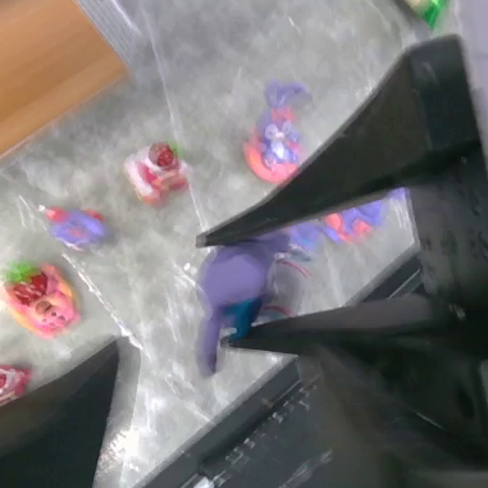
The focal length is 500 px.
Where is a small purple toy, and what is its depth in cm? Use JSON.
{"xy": [82, 229], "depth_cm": 40.9}
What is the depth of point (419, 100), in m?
0.092
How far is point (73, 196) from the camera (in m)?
0.461
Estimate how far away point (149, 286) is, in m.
0.478
